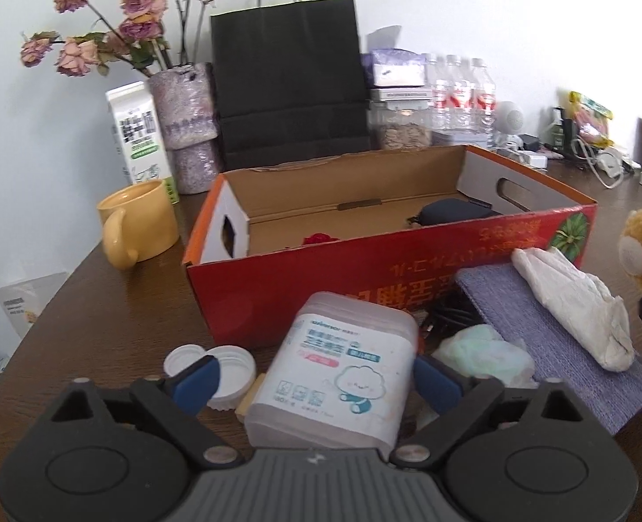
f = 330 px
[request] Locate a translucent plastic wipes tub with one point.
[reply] (335, 371)
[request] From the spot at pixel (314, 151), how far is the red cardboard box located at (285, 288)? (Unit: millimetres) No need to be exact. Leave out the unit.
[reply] 421
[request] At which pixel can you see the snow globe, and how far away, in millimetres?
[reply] Not visible
